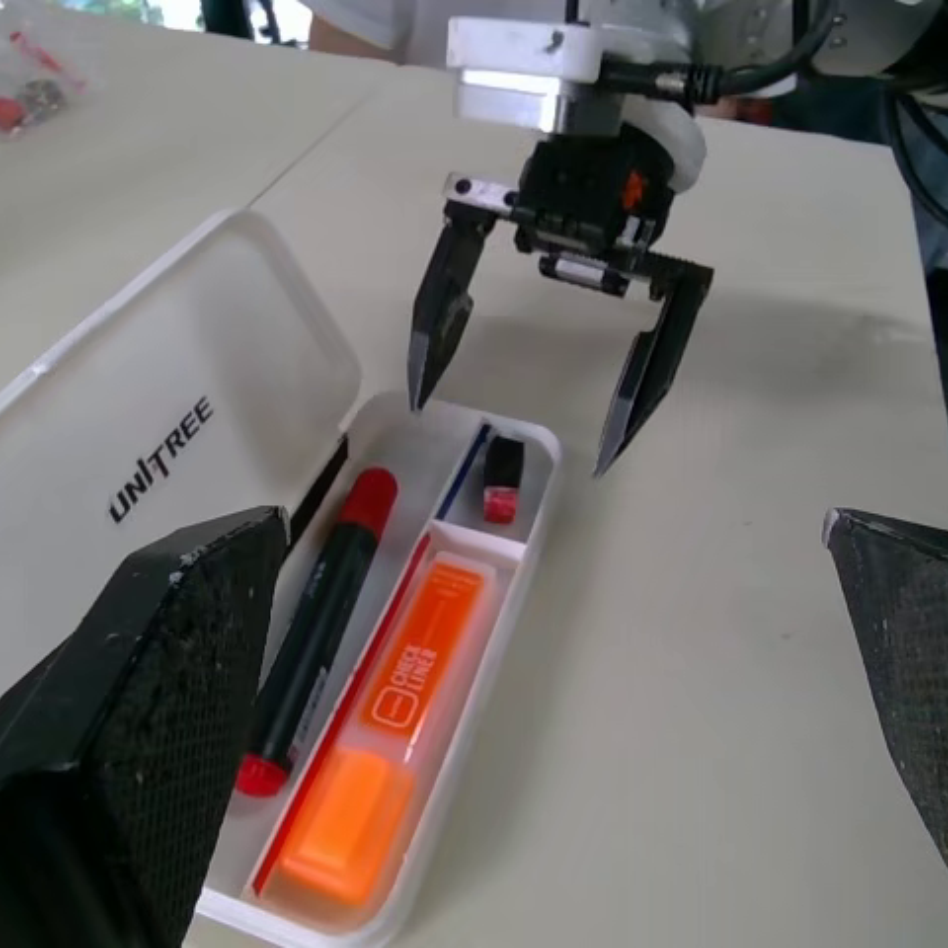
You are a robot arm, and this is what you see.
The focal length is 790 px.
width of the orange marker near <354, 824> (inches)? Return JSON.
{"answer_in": 1.2}
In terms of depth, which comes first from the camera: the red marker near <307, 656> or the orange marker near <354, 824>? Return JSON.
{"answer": "orange marker"}
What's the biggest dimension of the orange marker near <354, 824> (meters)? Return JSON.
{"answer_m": 0.113}
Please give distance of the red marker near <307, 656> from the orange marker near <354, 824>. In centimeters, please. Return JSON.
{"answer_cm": 5.4}
